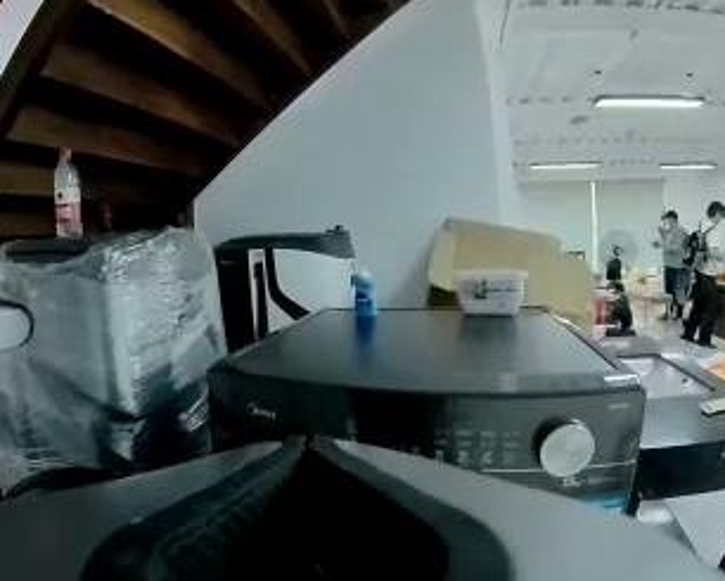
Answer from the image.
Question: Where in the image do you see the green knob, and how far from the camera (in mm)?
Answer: No green knob in this image.

Question: What depth does the camera see the surface at (x=31, y=43) at?
Answer: 645 millimeters.

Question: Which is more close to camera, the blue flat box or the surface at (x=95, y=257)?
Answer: Blue flat box not visible.

Question: Find the panel knob and give the pixel.
Answer: (x=567, y=449)

